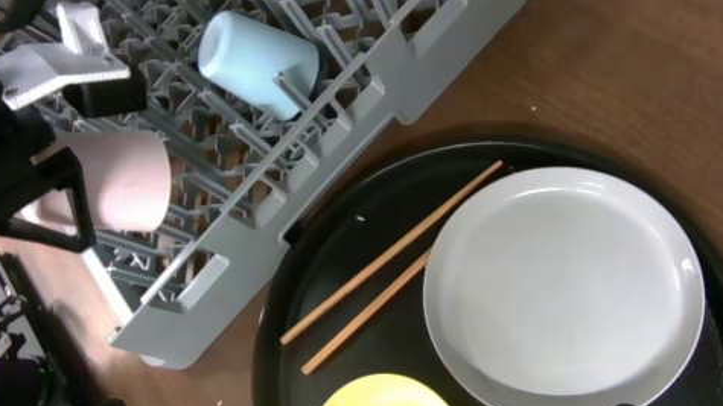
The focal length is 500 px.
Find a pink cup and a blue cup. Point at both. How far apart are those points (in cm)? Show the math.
Pink cup: at (127, 183), depth: about 32.3 cm
Blue cup: at (256, 58), depth: about 41.0 cm
Difference in the image plane: about 13.2 cm
Depth difference = 41.0 - 32.3 = 8.7 cm
Total distance = sqrt(difference in the image plane^2 + depth difference^2) = sqrt(13.2^2 + 8.7^2) = 15.8 cm
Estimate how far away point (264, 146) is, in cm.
48.7
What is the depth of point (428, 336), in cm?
39.4
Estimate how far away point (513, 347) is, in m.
0.367
